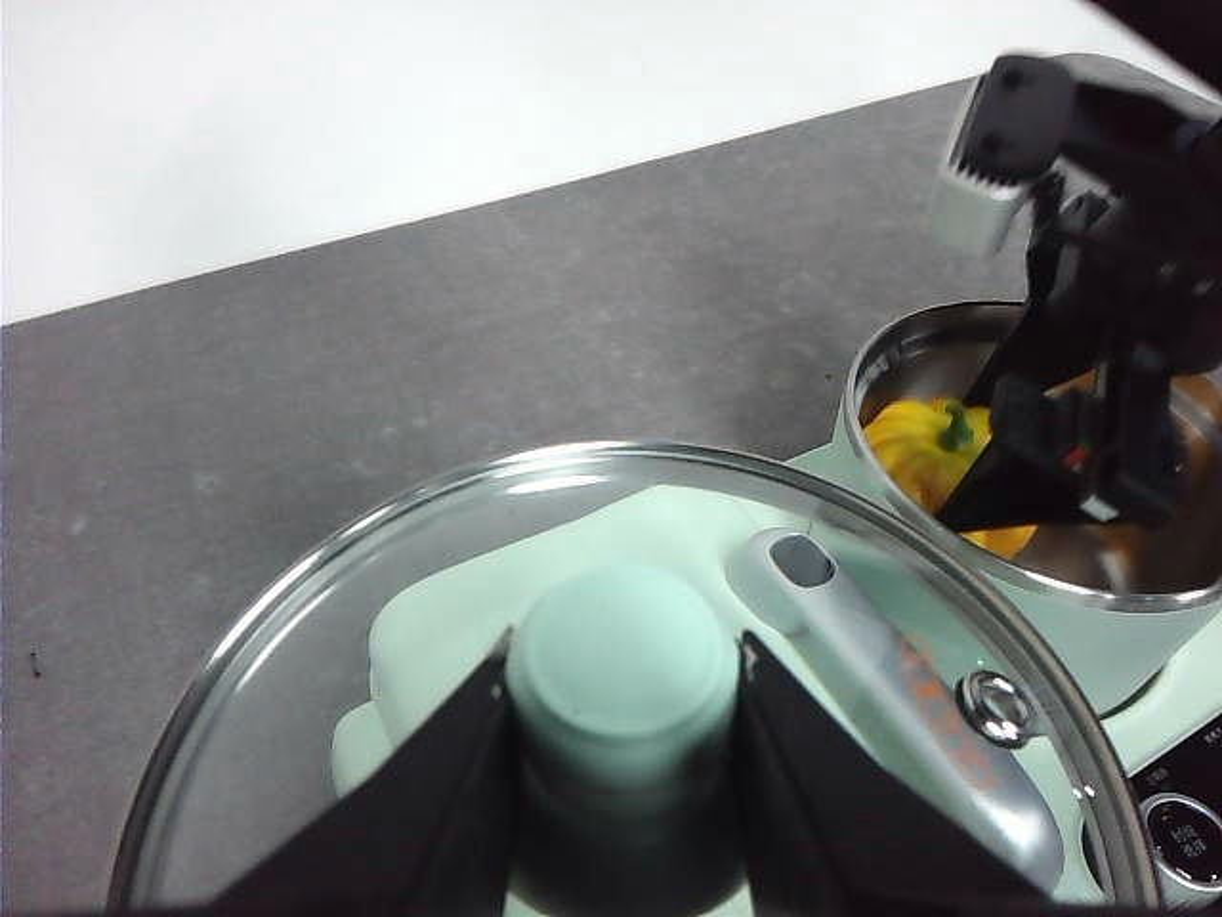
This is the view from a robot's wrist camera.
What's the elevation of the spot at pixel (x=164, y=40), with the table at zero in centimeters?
15.3
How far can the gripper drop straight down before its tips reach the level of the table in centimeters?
25.4
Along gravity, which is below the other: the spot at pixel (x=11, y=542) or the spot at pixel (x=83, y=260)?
spot at pixel (x=11, y=542)
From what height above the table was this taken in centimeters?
36.5
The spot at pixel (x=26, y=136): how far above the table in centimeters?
11.5
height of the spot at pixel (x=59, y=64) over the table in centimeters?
15.0
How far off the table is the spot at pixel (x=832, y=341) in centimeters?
0.0
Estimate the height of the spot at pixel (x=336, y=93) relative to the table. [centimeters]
10.5
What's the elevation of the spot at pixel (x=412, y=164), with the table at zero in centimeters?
4.4
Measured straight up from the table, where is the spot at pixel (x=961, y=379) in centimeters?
11.8
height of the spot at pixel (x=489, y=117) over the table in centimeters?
6.7
